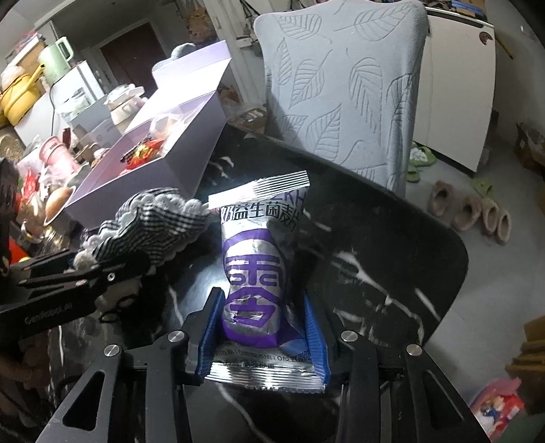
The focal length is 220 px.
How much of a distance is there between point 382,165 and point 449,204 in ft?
2.976

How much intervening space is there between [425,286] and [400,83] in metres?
0.353

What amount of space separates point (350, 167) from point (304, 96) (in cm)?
19.5

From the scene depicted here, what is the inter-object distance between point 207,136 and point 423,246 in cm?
27.3

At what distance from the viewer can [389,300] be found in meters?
0.112

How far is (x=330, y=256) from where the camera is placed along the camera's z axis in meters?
0.143

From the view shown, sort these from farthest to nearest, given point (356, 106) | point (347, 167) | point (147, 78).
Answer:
point (147, 78), point (347, 167), point (356, 106)

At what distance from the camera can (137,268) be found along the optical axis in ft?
0.474

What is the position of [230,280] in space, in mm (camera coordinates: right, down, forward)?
(-19, 27, 97)

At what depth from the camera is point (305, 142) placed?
0.495m

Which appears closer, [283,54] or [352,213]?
[352,213]

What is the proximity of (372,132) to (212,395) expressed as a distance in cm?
44.2

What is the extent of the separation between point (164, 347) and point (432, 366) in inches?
3.79

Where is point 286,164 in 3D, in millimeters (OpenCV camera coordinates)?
(15, -58, 224)

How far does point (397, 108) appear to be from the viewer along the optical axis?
312 millimetres

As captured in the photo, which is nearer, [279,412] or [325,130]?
[279,412]

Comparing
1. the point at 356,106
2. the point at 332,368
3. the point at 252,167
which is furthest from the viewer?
the point at 356,106

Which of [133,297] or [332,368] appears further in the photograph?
[133,297]

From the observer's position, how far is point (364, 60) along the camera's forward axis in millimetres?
315

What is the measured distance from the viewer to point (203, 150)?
260mm

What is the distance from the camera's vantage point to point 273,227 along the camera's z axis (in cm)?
10.9

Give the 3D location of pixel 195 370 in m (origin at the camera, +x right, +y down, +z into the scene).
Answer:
(-0.025, 0.048, 0.058)

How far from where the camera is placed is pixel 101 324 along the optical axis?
147 millimetres
